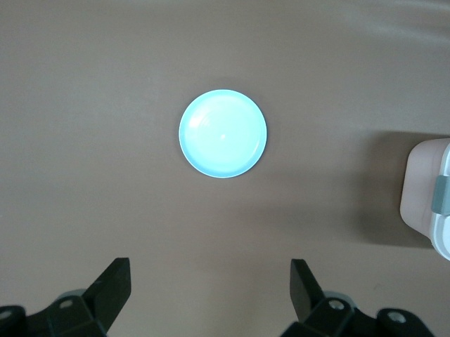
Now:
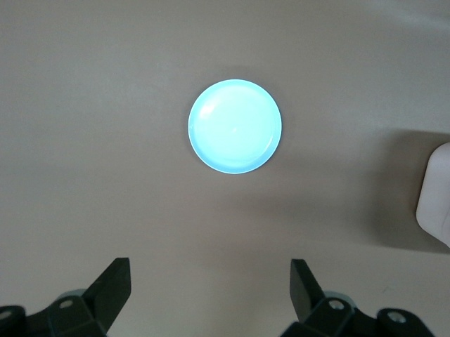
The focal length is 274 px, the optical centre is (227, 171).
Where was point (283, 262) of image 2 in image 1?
[278, 263]
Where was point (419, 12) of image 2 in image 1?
[388, 23]
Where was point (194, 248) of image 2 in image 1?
[189, 251]
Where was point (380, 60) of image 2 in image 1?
[356, 67]
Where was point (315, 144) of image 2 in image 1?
[300, 148]
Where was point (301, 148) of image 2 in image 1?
[287, 151]
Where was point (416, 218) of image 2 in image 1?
[400, 215]
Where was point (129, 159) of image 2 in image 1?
[125, 167]
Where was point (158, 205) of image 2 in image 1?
[153, 211]
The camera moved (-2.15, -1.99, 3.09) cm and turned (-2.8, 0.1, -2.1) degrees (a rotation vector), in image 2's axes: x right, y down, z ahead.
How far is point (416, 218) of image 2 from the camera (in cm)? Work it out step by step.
Match in image 1: (400, 215)
Lens distortion: small
Without the rotation = (400, 215) rotated by (2.8, -0.1, 2.1) degrees = (397, 208)
Shift in x = 397 - 416 = -19 px
Pixels from centre = 397 - 227 = 170 px
Depth = (focal length · move right - pixels from centre · move ahead) / shift = (274 · (-2.15) - 170 · 3.09) / (-19) = (-589.1 - 525.3) / (-19) = -1114.4 / (-19) = 58.7 cm
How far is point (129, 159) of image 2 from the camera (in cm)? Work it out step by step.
Match in image 1: (125, 167)
Lens distortion: small
Without the rotation = (125, 167) rotated by (2.8, -0.1, 2.1) degrees = (125, 150)
Shift in y = 150 - 159 = -9 px, too small to triangulate
Depth ≈ 57.3 cm
